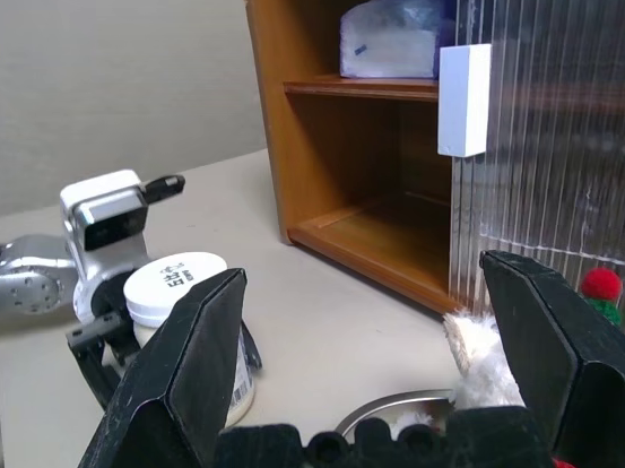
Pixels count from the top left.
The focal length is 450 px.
Measured from the camera, the closer of the surface at (460, 343) and the surface at (171, 317) is the surface at (171, 317).
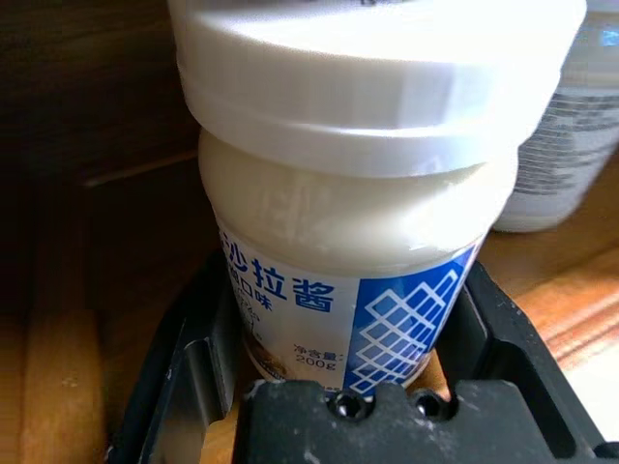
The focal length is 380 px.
Measured from the camera, the closer of the surface at (586, 383) and the surface at (298, 286) is the surface at (298, 286).
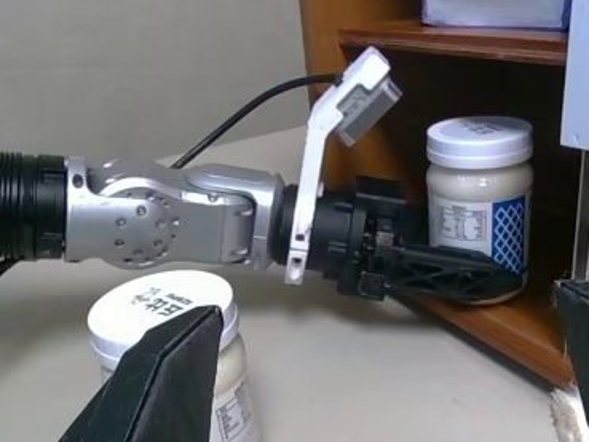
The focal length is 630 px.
Measured from the camera, the closer of the surface at (77, 441) and the surface at (422, 393) is the surface at (77, 441).
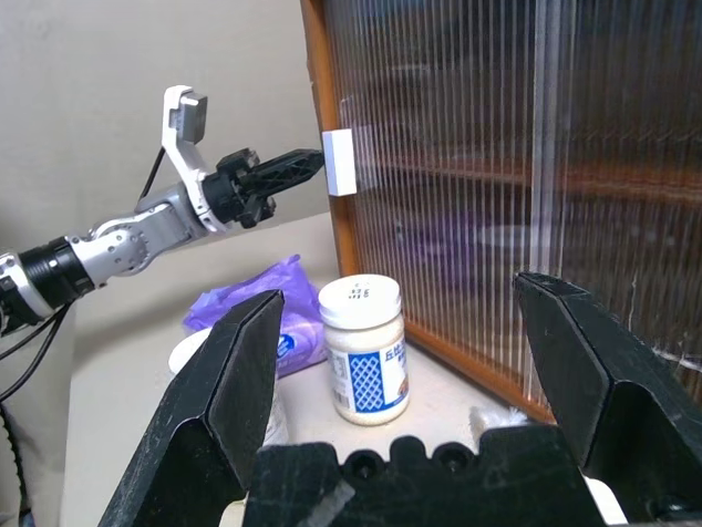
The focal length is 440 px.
Measured from the camera, the closer of the surface at (487, 88) and the surface at (656, 235) is the surface at (656, 235).
